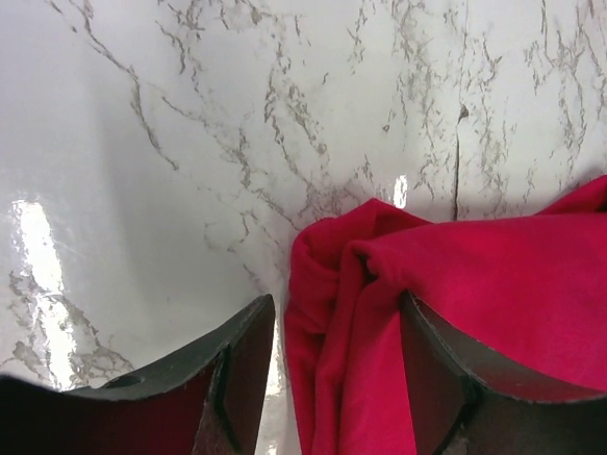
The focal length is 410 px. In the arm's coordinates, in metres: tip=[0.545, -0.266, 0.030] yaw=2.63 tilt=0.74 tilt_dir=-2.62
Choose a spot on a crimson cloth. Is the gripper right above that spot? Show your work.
Crimson cloth: pixel (556, 286)
Going straight down, the gripper lands at: (334, 302)
Error right in the image ≈ 0.108 m
Error up in the image ≈ -0.008 m, after correcting for the viewing angle (in raw pixels, the point is above the landing spot)
Image right, in the arm's axes = (cos(yaw), sin(yaw)) = (cos(2.63), sin(2.63)) = (-0.872, 0.490)
Image up, in the arm's axes = (-sin(yaw), cos(yaw)) = (-0.490, -0.872)
Move = error right × image right + error up × image up = 0.108 × (-0.872, 0.490) + (-0.008) × (-0.490, -0.872) = (-0.090, 0.060) m
Goal = tip + move = (0.545, -0.266) + (-0.090, 0.060) = (0.455, -0.206) m
Distance to move = √((-0.090)² + 0.060²) = 0.108 m
Lined up (within 0.02 m)? 0.108 ≥ 0.02, so no
